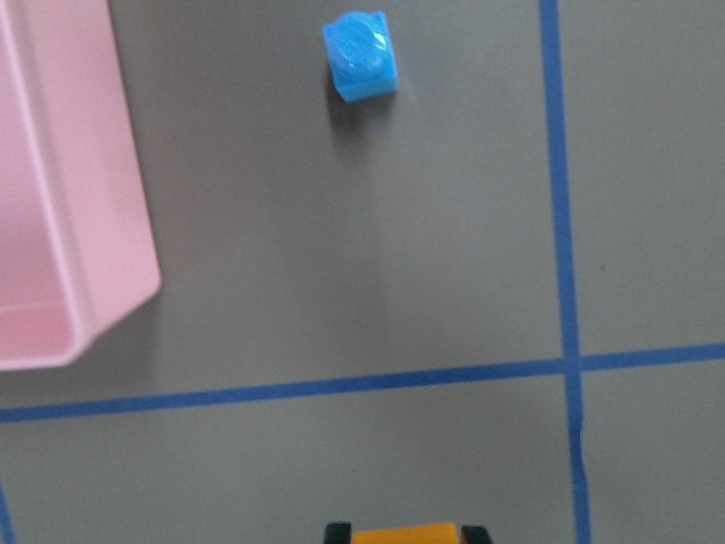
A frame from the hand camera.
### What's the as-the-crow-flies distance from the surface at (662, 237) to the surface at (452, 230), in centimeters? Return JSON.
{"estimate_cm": 12}

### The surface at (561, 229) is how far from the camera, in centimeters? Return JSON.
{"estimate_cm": 30}

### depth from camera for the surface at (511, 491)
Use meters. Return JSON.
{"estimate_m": 0.33}

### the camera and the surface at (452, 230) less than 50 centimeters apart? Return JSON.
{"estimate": true}

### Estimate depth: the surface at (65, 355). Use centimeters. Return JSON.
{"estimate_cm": 23}

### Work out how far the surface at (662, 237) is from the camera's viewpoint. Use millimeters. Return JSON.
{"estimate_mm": 300}

